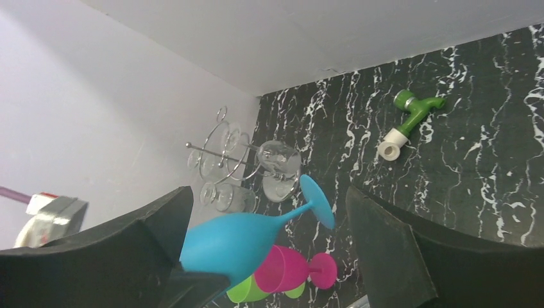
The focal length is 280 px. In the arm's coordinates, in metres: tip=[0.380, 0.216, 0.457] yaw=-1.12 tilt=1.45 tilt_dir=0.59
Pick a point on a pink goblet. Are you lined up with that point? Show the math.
Pink goblet: at (284, 277)
Going straight down, the gripper lands at: (481, 266)
Offset right in the picture ≈ -0.256 m
Offset up in the picture ≈ -0.004 m
Picture right, in the arm's axes = (cos(yaw), sin(yaw)) = (cos(-1.12), sin(-1.12)) = (0.436, -0.900)
Picture up, in the arm's axes = (-sin(yaw), cos(yaw)) = (0.900, 0.436)
Move = offset right × picture right + offset up × picture up = -0.256 × (0.436, -0.900) + (-0.004) × (0.900, 0.436) = (-0.115, 0.229) m
Goal = tip + move = (0.380, 0.216) + (-0.115, 0.229) = (0.265, 0.445) m
Length of the move = √((-0.115)² + 0.229²) = 0.256 m
Lined up (within 0.02 m)? 0.256 ≥ 0.02, so no
